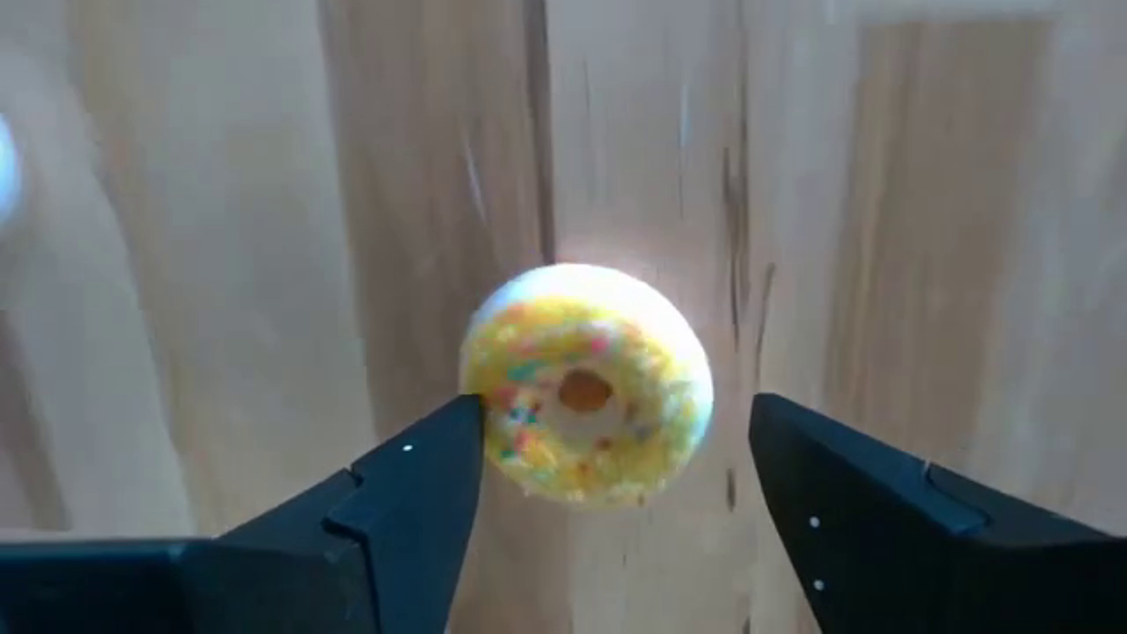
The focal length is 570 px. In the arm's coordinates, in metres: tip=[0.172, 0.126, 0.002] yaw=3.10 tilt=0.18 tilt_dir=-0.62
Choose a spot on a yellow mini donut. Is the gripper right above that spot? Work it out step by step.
Yellow mini donut: at (587, 405)
Where the gripper would land: (626, 414)
Gap right in the picture: about -0.008 m
Gap up in the picture: about 0.001 m
Picture right, in the arm's axes = (cos(yaw), sin(yaw)) = (cos(3.10), sin(3.10)) = (-0.999, 0.042)
Picture up, in the arm's axes = (-sin(yaw), cos(yaw)) = (-0.042, -0.999)
Move = gap right * picture right + gap up * picture up = -0.008 * (-0.999, 0.042) + 0.001 * (-0.042, -0.999) = (0.008, -0.001) m
Target = tip + move = (0.172, 0.126) + (0.008, -0.001) = (0.180, 0.125) m
Length of the move = sqrt(0.008^2 + (-0.001)^2) = 0.008 m
Lined up (within 0.02 m)? 0.008 < 0.02, so yes
